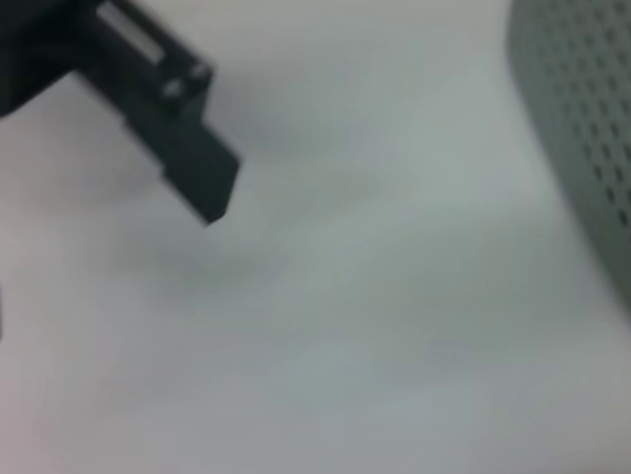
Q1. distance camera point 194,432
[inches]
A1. about 10.3 inches

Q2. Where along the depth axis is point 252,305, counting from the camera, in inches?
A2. about 11.4 inches

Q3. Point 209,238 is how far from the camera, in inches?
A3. about 12.2 inches

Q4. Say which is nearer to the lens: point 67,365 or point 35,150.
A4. point 67,365

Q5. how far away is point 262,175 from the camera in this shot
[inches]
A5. about 12.9 inches

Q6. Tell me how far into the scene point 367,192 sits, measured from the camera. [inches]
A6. about 12.5 inches

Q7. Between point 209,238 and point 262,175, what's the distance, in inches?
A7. about 1.5 inches

